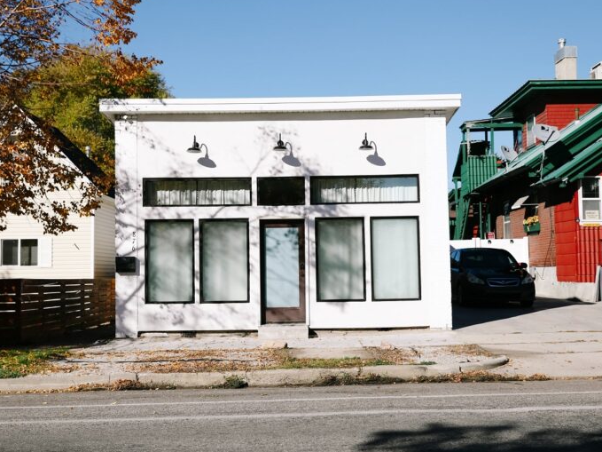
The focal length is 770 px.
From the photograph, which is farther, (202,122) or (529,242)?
(529,242)

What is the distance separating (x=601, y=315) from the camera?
61.1ft

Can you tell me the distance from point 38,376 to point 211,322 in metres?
5.91

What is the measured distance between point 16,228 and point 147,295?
36.9ft

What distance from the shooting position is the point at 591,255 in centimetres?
2446

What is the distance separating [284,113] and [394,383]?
7.72 metres

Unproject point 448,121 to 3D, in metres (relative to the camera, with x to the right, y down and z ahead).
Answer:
(3.27, -2.33, 17.21)

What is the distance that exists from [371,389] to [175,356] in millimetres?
4086

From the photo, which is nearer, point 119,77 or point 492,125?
point 119,77

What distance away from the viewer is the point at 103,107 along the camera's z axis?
1635 cm

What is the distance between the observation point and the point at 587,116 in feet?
94.9

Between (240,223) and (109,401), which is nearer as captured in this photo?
(109,401)

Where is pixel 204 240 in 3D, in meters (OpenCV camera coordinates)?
(-2.11, 0.31, 16.64)

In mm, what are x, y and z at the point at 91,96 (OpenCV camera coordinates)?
(-11869, -7342, 42950)

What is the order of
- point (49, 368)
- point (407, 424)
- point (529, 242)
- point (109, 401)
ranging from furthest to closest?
1. point (529, 242)
2. point (49, 368)
3. point (109, 401)
4. point (407, 424)

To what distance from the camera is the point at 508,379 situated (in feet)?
35.0

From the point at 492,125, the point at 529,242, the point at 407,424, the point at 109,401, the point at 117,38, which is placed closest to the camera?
the point at 407,424

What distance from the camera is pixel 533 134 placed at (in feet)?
103

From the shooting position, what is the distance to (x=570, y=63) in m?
35.3

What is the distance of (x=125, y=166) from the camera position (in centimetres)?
1653

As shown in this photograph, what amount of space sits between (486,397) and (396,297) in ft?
25.1

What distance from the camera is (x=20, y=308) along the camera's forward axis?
605 inches

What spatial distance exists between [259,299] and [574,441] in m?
10.4
